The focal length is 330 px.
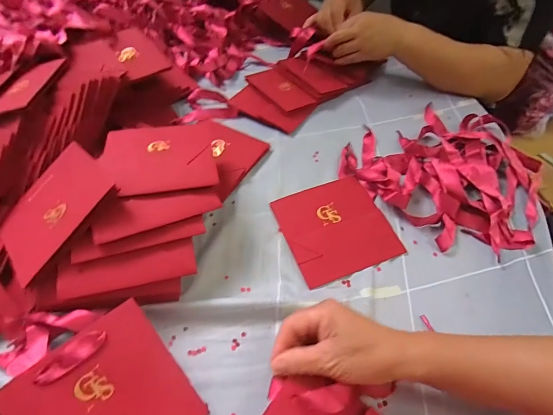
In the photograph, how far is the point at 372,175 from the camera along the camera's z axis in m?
0.490

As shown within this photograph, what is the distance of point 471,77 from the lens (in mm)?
661

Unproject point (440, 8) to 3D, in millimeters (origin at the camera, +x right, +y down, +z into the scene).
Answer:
(348, -422, 707)

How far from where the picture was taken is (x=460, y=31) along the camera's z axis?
0.674m

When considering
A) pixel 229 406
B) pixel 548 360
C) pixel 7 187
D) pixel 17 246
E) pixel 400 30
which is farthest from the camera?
pixel 400 30

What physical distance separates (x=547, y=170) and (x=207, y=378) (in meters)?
1.112

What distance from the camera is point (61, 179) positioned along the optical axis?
41.2 centimetres

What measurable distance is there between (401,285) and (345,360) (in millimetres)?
169

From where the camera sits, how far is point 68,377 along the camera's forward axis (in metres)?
0.310

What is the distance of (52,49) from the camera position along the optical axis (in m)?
0.557

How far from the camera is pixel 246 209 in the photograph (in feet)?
1.569

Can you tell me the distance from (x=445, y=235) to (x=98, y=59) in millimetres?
601

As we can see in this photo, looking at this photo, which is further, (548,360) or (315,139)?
(315,139)

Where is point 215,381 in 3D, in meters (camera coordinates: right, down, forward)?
(-0.064, 0.180, 0.347)

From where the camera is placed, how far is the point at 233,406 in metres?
0.333

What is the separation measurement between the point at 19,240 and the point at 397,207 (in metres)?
0.474

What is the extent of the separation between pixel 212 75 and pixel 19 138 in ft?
1.192

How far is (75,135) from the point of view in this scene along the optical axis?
1.561 feet

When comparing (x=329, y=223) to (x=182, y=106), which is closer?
(x=329, y=223)

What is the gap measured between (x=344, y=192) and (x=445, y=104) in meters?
0.332

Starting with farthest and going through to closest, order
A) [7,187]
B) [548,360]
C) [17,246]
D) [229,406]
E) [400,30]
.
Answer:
[400,30], [7,187], [17,246], [229,406], [548,360]

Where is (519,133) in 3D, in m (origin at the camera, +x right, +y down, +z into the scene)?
(0.789, -0.242, 1.086)

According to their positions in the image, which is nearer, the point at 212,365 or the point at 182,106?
the point at 212,365
